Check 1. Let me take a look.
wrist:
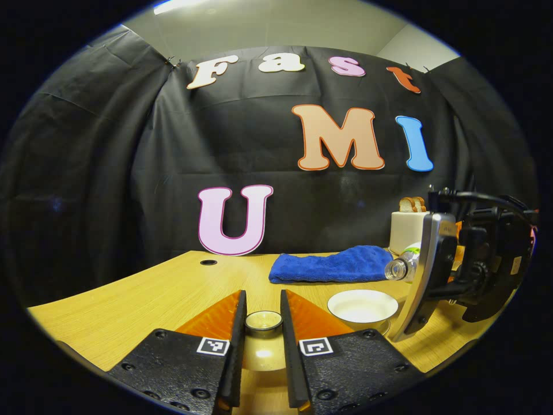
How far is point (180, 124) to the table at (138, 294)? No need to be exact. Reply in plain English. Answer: The real-world distance between point (180, 124) and the table at (138, 294) is approximately 77cm.
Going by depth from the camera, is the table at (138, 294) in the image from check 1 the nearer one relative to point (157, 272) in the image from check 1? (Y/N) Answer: Y
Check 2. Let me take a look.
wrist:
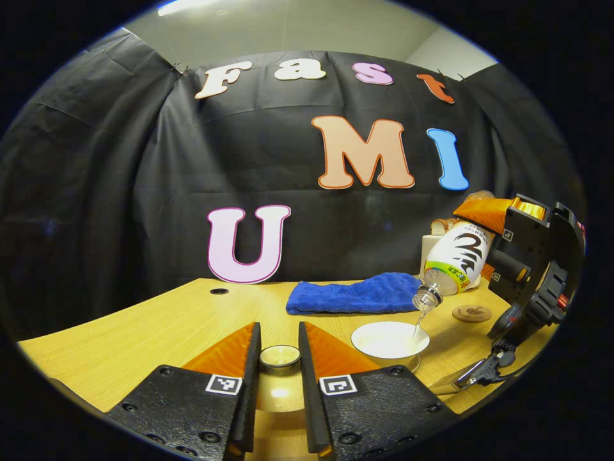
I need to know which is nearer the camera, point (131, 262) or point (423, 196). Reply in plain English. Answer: Between point (131, 262) and point (423, 196), the one closer to the camera is point (131, 262).
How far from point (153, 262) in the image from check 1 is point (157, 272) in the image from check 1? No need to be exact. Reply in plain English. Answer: The distance from point (157, 272) in the image from check 1 to point (153, 262) in the image from check 1 is 26cm.
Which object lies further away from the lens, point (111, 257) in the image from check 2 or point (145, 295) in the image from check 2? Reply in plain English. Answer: Between point (111, 257) in the image from check 2 and point (145, 295) in the image from check 2, the greater distance from the camera belongs to point (145, 295) in the image from check 2.
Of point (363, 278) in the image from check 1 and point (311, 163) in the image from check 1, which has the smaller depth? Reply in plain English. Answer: Measured from the camera, the closer of point (363, 278) in the image from check 1 and point (311, 163) in the image from check 1 is point (363, 278) in the image from check 1.
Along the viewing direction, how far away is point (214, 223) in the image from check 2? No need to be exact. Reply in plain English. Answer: The z-distance from the camera to point (214, 223) in the image from check 2 is 65cm.
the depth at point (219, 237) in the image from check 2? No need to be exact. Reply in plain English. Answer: Looking through the camera, point (219, 237) in the image from check 2 is about 65cm away.
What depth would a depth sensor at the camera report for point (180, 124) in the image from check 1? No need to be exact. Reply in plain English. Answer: Point (180, 124) in the image from check 1 lies at roughly 67cm from the camera.
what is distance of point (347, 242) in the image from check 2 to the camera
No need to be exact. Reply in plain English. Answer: Point (347, 242) in the image from check 2 appears at a camera distance of 69cm.
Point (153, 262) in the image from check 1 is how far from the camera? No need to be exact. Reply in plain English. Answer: From where the picture was taken, point (153, 262) in the image from check 1 is about 58cm away.
